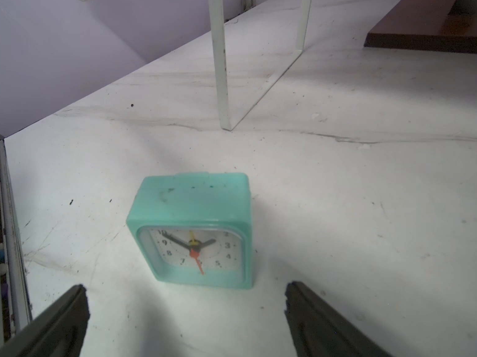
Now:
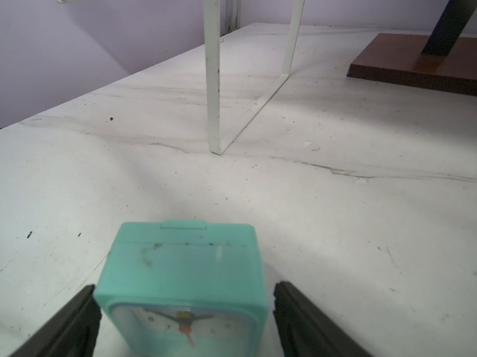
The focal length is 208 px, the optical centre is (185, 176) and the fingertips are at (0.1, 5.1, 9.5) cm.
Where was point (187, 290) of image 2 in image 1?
[192, 215]
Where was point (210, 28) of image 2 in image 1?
[215, 13]
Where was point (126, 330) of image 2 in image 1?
[149, 255]
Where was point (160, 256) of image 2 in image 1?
[173, 196]
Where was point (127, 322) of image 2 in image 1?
[151, 247]
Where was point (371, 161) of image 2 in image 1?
[377, 128]
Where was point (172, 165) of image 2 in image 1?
[187, 142]
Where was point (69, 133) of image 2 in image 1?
[96, 120]
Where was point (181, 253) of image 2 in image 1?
[188, 193]
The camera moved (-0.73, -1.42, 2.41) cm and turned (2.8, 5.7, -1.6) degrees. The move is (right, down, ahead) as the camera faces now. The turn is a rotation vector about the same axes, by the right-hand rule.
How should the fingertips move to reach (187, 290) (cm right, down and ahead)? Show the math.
In image 1: (192, 215)
Lens distortion: small
With the camera's turn undone = (192, 215) rotated by (-2.8, -5.7, 1.6) degrees = (170, 226)
Shift in y = 226 − 290 = -64 px
Pixels from centre = 226 − 176 = 50 px
Depth = (focal length × move down − pixels from centre × move ahead) / shift = (208 × (-1.42) − 50 × 2.41) / (-64) = (-295.36 − 120.5) / (-64) = -415.86 / (-64) = 6.5 cm
Right of the camera ≈ 0.1 cm
Down from the camera ≈ 3.3 cm
From the fingertips = (right, down, depth) − fingertips = (0.1, 3.3, 6.5) − (0.1, 5.1, 9.5) = (0.0, -1.8, -3.0) cm
Between the fingers? no
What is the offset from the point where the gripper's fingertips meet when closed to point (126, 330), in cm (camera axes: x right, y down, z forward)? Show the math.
In image 1: (149, 255)
Lens distortion: small
With the camera's turn undone = (149, 255) rotated by (-2.8, -5.7, 1.6) degrees = (124, 268)
Shift in y = 268 − 330 = -62 px
Pixels from centre = 268 − 176 = 92 px
Depth = (focal length × move down − pixels from centre × move ahead) / shift = (208 × (-1.42) − 92 × 2.41) / (-62) = (-295.36 − 221.72) / (-62) = -517.08 / (-62) = 8.3 cm
Right of the camera ≈ -2.4 cm
Down from the camera ≈ 5.8 cm
From the fingertips = (right, down, depth) − fingertips = (-2.4, 5.8, 8.3) − (0.1, 5.1, 9.5) = (-2.5, 0.7, -1.2) cm
Between the fingers? maybe
